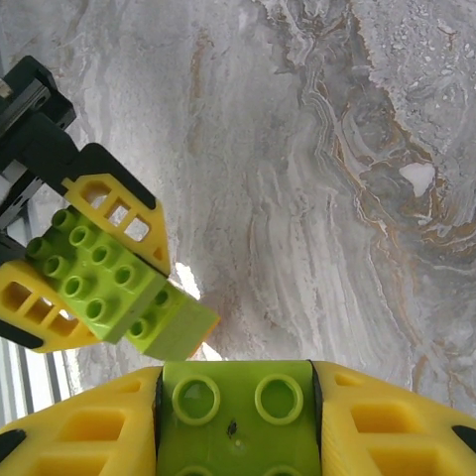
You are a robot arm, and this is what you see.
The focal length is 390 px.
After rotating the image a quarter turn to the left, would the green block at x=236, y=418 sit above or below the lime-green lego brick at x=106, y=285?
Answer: Above.
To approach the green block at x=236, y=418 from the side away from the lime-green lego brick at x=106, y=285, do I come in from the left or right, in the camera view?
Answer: Right.
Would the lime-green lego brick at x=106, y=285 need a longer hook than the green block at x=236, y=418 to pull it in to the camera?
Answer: Yes.
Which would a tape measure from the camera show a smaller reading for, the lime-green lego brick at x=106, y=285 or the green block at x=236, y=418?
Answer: The green block.
